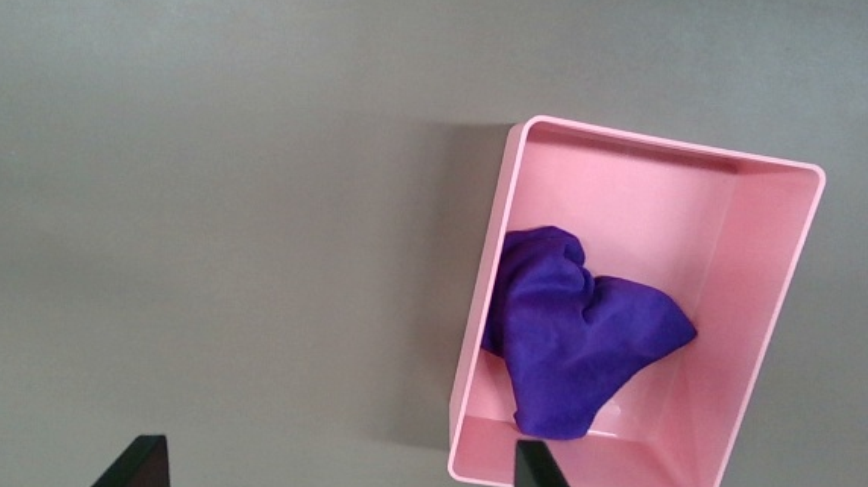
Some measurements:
Question: what is distance of the cloth at pixel (572, 334) to the camera
Answer: roughly 0.543 metres

Question: Do you need to move left to be aligned with the cloth at pixel (572, 334)?
Answer: no

